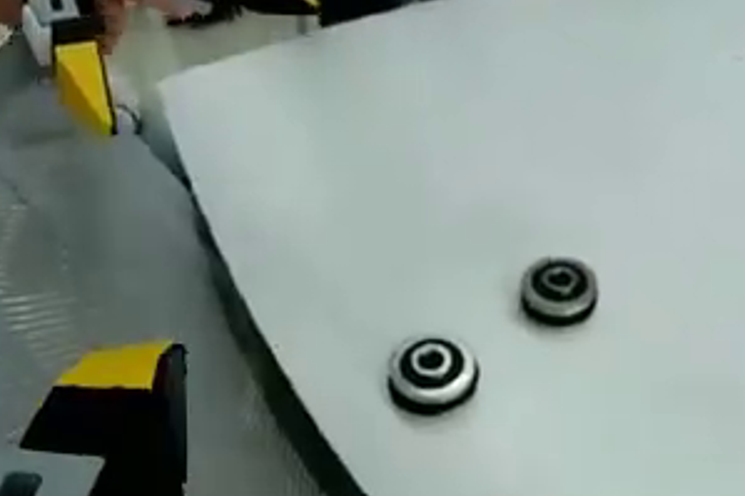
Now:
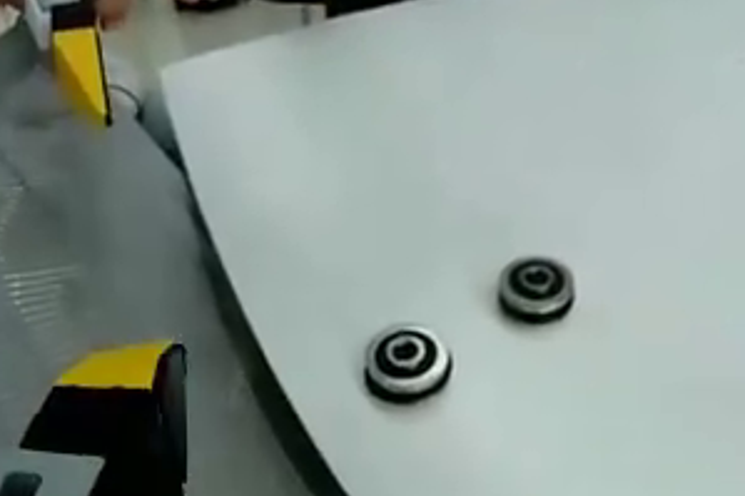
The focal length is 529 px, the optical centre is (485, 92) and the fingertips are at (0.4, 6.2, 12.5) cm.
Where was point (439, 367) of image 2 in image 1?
[466, 376]
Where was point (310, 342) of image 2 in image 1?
[328, 355]
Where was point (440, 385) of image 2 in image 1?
[467, 394]
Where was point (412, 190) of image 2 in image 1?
[423, 196]
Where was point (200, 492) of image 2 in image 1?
out of view
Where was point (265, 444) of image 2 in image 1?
[285, 461]
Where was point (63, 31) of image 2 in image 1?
[65, 45]
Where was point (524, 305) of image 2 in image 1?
[547, 307]
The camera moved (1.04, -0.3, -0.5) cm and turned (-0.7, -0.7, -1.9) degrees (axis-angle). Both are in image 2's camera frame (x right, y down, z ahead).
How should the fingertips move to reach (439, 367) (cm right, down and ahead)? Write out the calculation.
Match in image 1: (466, 376)
Lens distortion: significant, but it mostly cancels in the depth
Corrected for the turn = (466, 376) rotated by (0.7, 0.7, 1.9) degrees = (463, 367)
Parallax in x = 463 - 439 = 24 px
Pixels from centre = 463 - 485 = -22 px
Depth = (focal length × move right - pixels from centre × move ahead) / parallax = (529 × 1.04 - (-22) × (-0.5)) / 24 = (550.16 - 11) / 24 = 539.16 / 24 = 22.5 cm
Right of the camera ≈ -2.1 cm
Down from the camera ≈ 13.0 cm
From the fingertips = (right, down, depth) - fingertips = (-2.1, 13.0, 22.5) - (0.4, 6.2, 12.5) = (-2.5, 6.8, 10.0) cm
If I closed now, would that point be between the fingertips? no
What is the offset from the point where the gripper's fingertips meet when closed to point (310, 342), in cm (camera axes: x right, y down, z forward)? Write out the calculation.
Match in image 1: (328, 355)
Lens distortion: too large to triangulate
Depth ≈ 25.6 cm
Right of the camera ≈ -9.6 cm
Down from the camera ≈ 13.8 cm
From the fingertips = (right, down, depth) - fingertips = (-9.6, 13.8, 25.6) - (0.4, 6.2, 12.5) = (-10.0, 7.6, 13.1) cm
If I closed now, would that point be between the fingertips? no
